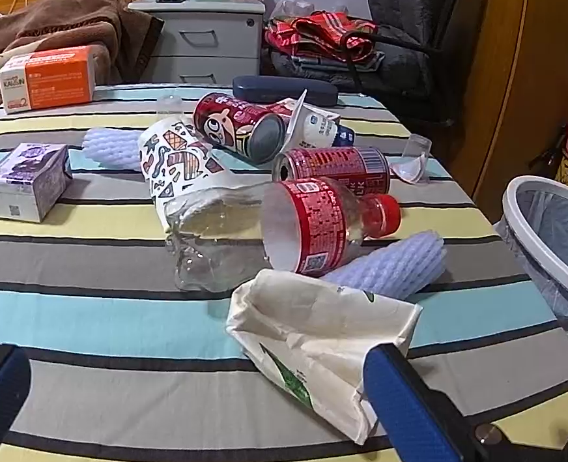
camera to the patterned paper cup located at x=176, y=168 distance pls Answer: 0.275 m from the camera.
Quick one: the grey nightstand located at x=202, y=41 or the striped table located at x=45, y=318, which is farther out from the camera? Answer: The more distant is the grey nightstand.
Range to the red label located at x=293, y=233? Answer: About 0.231 m from the camera.
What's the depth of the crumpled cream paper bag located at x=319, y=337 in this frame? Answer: About 0.196 m from the camera.
